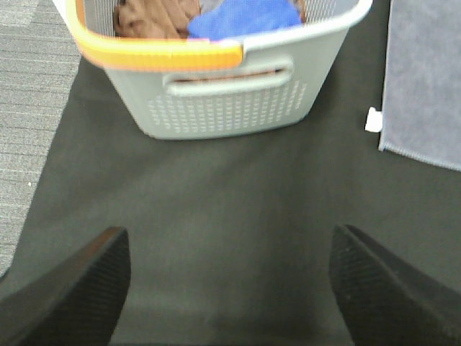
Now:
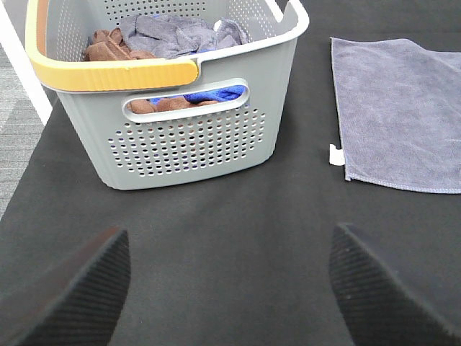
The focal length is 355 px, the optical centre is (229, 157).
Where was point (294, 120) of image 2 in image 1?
[337, 72]
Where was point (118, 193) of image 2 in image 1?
[154, 141]
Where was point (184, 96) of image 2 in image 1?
hidden
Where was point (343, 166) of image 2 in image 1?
[379, 133]
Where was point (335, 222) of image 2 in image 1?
[358, 192]
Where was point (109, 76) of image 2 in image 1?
[152, 59]
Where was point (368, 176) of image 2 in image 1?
[402, 147]
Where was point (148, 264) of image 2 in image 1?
[181, 214]
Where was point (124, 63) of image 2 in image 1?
[167, 46]
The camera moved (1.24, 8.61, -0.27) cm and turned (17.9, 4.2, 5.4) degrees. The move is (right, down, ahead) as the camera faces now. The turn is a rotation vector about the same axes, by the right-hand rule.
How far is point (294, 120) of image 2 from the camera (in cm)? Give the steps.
Match in image 1: (337, 72)
Lens distortion: small
Corrected for the turn = (337, 72) rotated by (-17.9, -4.2, -5.4) degrees = (303, 177)
Disparity in y = 177 - 120 = 57 px
Pixels from centre = 177 - 157 = 20 px
Depth = (focal length * move down - pixels from centre * move ahead) / disparity = (355 * 8.61 - 20 * (-0.27)) / 57 = (3056.55 - (-5.4)) / 57 = 3061.95 / 57 = 53.7 cm
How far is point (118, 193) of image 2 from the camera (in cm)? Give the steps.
Match in image 1: (154, 141)
Lens distortion: small
Corrected for the turn = (154, 141) rotated by (-17.9, -4.2, -5.4) degrees = (127, 264)
Disparity in y = 264 - 193 = 71 px
Pixels from centre = 264 - 157 = 107 px
Depth = (focal length * move down - pixels from centre * move ahead) / disparity = (355 * 8.61 - 107 * (-0.27)) / 71 = (3056.55 - (-28.89)) / 71 = 3085.44 / 71 = 43.5 cm
